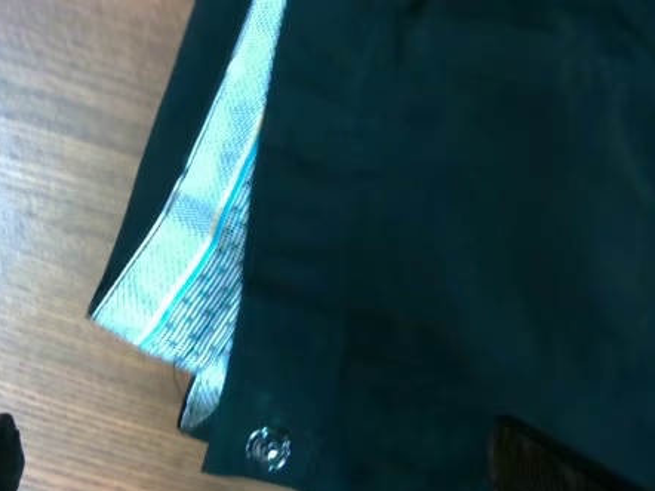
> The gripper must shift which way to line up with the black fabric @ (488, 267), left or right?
For the black fabric @ (488, 267), it's right.
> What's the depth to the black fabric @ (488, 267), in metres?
Looks like 0.214 m.
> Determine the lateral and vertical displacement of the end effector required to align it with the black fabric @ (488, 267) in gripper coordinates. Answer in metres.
You'd move 0.104 m right and 0.022 m down.
